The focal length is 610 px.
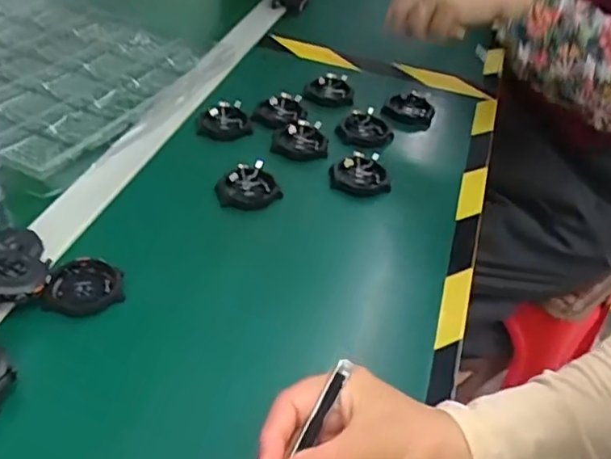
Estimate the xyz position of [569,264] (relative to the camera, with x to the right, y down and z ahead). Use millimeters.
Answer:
(374, 50, 881)

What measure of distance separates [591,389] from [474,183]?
0.268m

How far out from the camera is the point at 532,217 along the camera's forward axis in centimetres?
84.4

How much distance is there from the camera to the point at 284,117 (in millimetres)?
657

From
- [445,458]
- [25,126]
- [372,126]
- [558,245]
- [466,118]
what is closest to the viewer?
[445,458]

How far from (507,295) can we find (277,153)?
494 millimetres

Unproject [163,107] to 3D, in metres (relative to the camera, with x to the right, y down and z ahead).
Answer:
(-0.152, -0.130, 0.649)

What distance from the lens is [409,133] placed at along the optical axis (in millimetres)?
689

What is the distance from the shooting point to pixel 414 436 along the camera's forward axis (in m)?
0.305

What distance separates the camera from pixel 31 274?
0.418 metres

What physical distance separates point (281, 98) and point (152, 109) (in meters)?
0.139

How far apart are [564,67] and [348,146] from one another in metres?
0.226

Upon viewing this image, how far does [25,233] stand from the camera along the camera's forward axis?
466 mm

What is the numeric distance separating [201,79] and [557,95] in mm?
381

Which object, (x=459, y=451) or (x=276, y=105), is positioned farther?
(x=276, y=105)

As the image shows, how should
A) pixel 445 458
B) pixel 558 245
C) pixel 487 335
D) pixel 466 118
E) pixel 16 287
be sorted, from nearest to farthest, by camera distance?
pixel 445 458
pixel 16 287
pixel 466 118
pixel 558 245
pixel 487 335

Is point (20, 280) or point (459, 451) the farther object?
point (20, 280)

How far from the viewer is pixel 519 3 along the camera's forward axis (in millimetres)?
755

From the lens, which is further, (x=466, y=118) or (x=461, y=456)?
(x=466, y=118)

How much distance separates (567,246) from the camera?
856mm

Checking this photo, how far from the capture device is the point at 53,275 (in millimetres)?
430

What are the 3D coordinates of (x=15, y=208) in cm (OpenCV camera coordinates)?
(-25.1, -1.9, 52.4)

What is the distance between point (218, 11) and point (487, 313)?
78.4 centimetres
